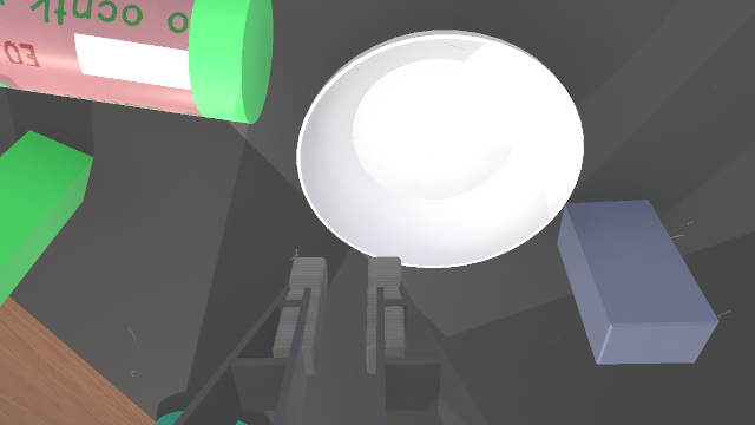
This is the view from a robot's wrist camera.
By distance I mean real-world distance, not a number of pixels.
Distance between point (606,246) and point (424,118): 9 cm
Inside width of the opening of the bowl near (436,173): 10 cm
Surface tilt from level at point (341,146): 38°
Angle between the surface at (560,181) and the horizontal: 72°
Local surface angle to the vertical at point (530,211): 25°
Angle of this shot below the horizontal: 48°
